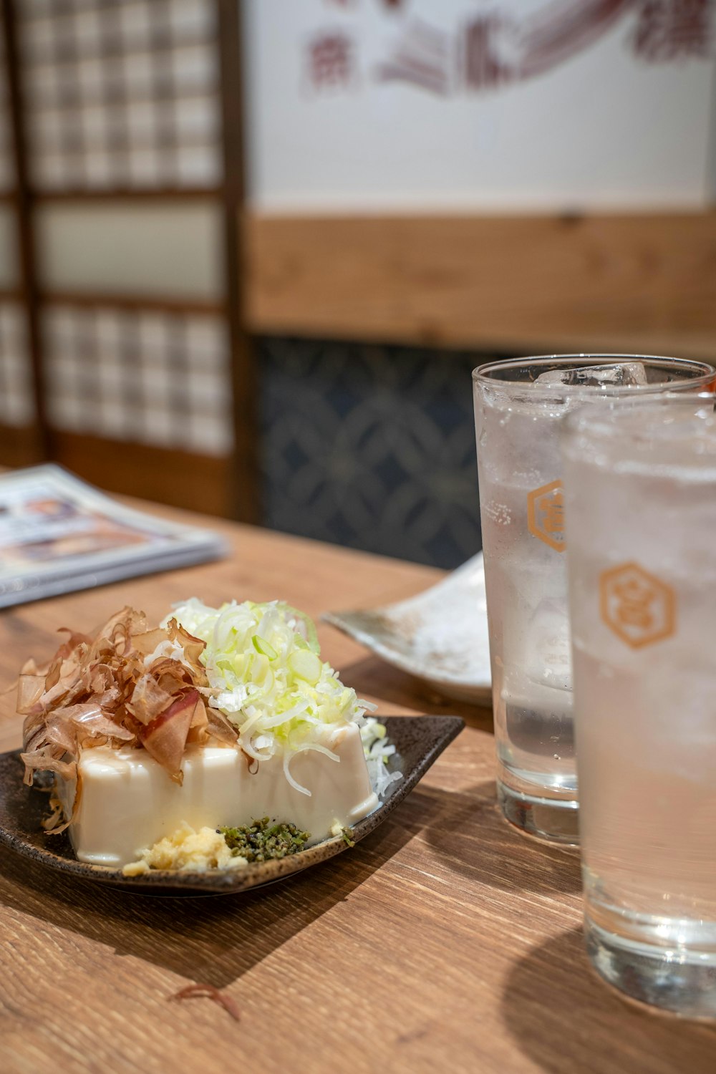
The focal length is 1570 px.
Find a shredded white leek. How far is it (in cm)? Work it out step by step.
Position in the image: (278, 685)
Edges: (184, 601), (387, 786)
Size in pixels = √((387 − 184)² + (786 − 601)²) = 275 px
Real size ≈ 8.3 cm
Depth = focal length × real size / size in pixels = 1570 × 8.3 / 275 = 47.4 cm
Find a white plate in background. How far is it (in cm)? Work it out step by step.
Position in the image: (432, 634)
Edges: (321, 616), (486, 642)
Size in pixels = √((486 − 321)² + (642 − 616)²) = 167 px
Real size ≈ 6.7 cm
Depth = focal length × real size / size in pixels = 1570 × 6.7 / 167 = 63.0 cm
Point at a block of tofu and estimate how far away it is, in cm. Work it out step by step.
Position in the image: (210, 795)
Edges: (66, 810), (369, 780)
Size in pixels = √((369 − 66)² + (810 − 780)²) = 304 px
Real size ≈ 8.7 cm
Depth = focal length × real size / size in pixels = 1570 × 8.7 / 304 = 44.9 cm
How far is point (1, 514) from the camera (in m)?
0.832
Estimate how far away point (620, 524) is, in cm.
37.7
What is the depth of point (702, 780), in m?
0.385
